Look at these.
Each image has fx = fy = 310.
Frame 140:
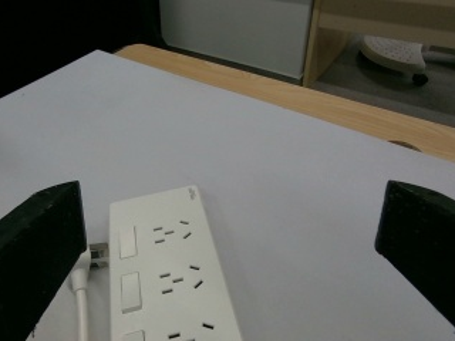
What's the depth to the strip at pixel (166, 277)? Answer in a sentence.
Measured from the camera, the strip at pixel (166, 277) is 9.0 in away.

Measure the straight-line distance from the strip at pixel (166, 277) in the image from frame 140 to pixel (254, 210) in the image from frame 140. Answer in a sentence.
The distance of the strip at pixel (166, 277) in the image from frame 140 from pixel (254, 210) in the image from frame 140 is about 4.3 in.

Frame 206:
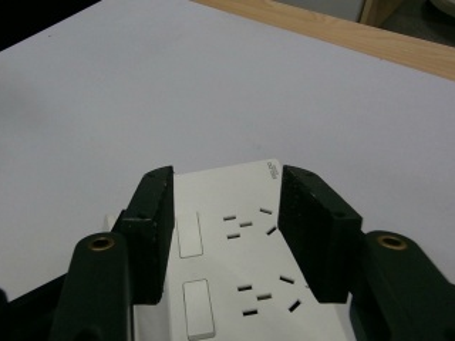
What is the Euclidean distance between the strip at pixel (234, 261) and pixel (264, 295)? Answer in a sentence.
In the real scene, the strip at pixel (234, 261) and pixel (264, 295) are separated by 0.9 in, point to point.

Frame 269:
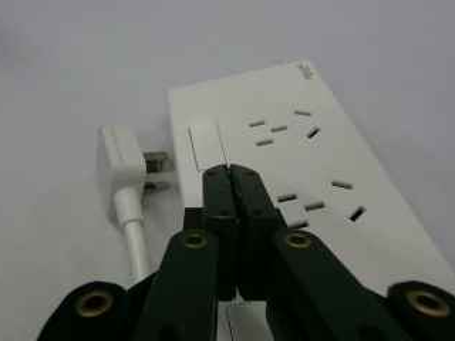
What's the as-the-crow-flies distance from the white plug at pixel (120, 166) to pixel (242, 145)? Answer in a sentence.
The segment joining the white plug at pixel (120, 166) and pixel (242, 145) has a length of 2.2 in.

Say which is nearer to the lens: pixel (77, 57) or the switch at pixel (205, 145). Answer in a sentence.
In this photo, of pixel (77, 57) and the switch at pixel (205, 145), the one closer to the camera is the switch at pixel (205, 145).

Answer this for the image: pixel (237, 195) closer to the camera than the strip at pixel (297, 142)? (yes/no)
Yes.

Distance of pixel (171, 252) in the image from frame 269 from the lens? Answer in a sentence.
Pixel (171, 252) in the image from frame 269 has a depth from the camera of 2.6 in.

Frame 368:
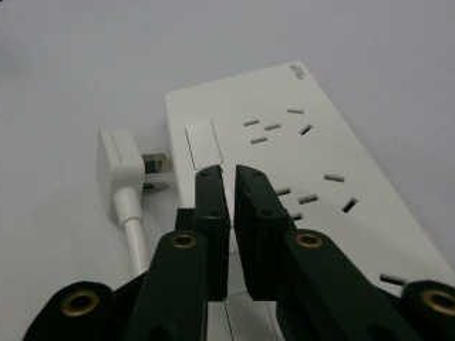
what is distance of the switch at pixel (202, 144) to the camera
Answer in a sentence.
In this image, the depth of the switch at pixel (202, 144) is roughly 5.9 in.

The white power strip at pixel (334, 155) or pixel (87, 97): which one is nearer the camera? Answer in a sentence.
The white power strip at pixel (334, 155) and pixel (87, 97) differ in depth, and the closer of them is the white power strip at pixel (334, 155).

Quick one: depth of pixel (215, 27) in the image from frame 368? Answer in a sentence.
The camera is separated from pixel (215, 27) in the image from frame 368 by 10.5 in.

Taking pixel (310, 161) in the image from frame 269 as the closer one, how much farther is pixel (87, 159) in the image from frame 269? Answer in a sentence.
The front-to-back separation from pixel (310, 161) in the image from frame 269 back to pixel (87, 159) in the image from frame 269 is 1.6 in.

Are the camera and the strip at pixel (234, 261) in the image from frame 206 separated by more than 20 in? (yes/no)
No.

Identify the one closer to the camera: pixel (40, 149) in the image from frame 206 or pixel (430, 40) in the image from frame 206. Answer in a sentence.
Comparing pixel (40, 149) in the image from frame 206 and pixel (430, 40) in the image from frame 206, the smaller distance from the camera belongs to pixel (40, 149) in the image from frame 206.

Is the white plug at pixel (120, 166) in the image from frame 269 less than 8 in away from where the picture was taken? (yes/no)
Yes.

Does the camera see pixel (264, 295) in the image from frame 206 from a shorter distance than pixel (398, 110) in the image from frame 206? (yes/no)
Yes.

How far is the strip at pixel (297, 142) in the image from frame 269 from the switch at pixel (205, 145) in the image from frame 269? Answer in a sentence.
The real-world distance between the strip at pixel (297, 142) in the image from frame 269 and the switch at pixel (205, 145) in the image from frame 269 is approximately 1.7 in.

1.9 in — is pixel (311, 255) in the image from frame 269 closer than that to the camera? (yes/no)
No.

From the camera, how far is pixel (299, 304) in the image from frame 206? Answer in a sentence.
Relative to the camera, pixel (299, 304) in the image from frame 206 sits at a depth of 6.3 in.

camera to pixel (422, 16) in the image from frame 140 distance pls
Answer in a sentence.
The distance from the camera to pixel (422, 16) in the image from frame 140 comes out to 45.8 in.

